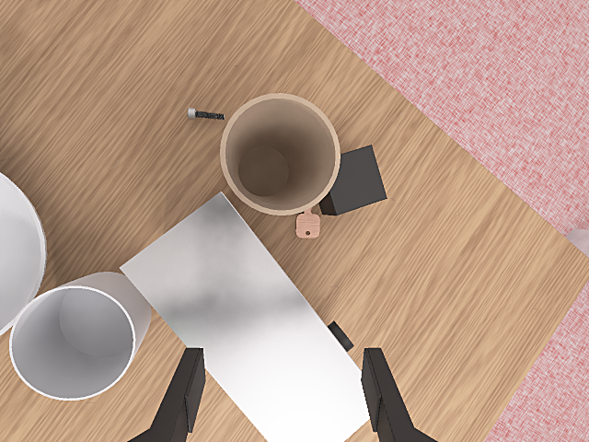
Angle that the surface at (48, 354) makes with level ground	88 deg
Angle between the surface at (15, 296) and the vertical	46 deg
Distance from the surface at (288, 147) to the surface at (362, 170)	6 cm
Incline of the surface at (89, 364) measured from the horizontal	87 deg
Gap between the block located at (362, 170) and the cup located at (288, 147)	1 cm
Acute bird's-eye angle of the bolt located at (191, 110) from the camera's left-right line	4 deg
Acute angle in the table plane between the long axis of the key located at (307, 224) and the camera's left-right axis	88 deg
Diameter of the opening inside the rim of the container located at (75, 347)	7 cm
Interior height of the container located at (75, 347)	6 cm
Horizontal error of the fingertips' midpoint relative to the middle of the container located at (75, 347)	12 cm
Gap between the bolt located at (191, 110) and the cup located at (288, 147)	3 cm
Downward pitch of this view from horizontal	80 deg
